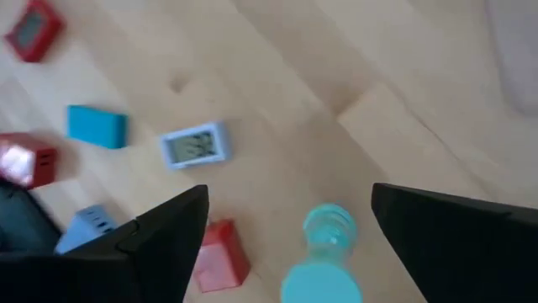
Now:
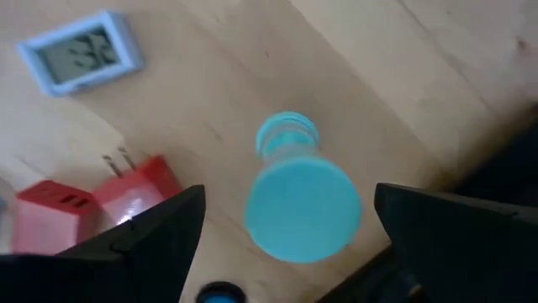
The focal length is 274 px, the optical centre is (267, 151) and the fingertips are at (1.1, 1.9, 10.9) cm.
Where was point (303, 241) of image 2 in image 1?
out of view
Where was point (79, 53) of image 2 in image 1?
[192, 145]
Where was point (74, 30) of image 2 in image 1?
[192, 132]
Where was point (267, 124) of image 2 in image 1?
[314, 212]
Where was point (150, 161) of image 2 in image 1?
[224, 224]
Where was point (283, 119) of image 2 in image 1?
[326, 211]
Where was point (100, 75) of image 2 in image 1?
[202, 160]
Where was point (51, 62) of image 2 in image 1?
[175, 149]
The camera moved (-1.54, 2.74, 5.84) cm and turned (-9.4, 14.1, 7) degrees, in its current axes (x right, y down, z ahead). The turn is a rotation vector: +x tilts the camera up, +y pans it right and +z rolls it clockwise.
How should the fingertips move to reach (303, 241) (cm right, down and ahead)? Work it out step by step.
In image 1: out of view, so can't triangulate
Depth by eye ≈ 9.2 cm
Right of the camera = (x − centre x) × depth ÷ focal length = (303 − 267) × 9.2 ÷ 274 = 1.2 cm
Down from the camera = (y − centre y) × depth ÷ focal length = (241 − 151) × 9.2 ÷ 274 = 3.0 cm
From the fingertips = (right, down, depth) − fingertips = (1.2, 3.0, 9.2) − (1.1, 1.9, 10.9) = (0.1, 1.1, -1.7) cm
Would the fingertips close on that exact spot? yes
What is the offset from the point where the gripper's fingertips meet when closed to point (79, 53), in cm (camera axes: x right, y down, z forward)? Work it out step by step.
In image 1: (192, 145)
Lens distortion: small
Corrected for the turn = (192, 145) rotated by (9.4, -14.1, -7) degrees = (108, 111)
Shift in y = 111 − 53 = 58 px
Pixels from centre = 111 − 151 = -40 px
Depth = (focal length × move down − pixels from centre × move ahead) ÷ shift = (274 × 2.74 − (-40) × 5.84) ÷ 58 = (750.76 − (-233.6)) ÷ 58 = 984.36 ÷ 58 = 17.0 cm
Right of the camera ≈ -11.9 cm
Down from the camera ≈ -6.1 cm
From the fingertips = (right, down, depth) − fingertips = (-11.9, -6.1, 17.0) − (1.1, 1.9, 10.9) = (-13.0, -8.0, 6.1) cm
Would the fingertips close on that exact spot? no
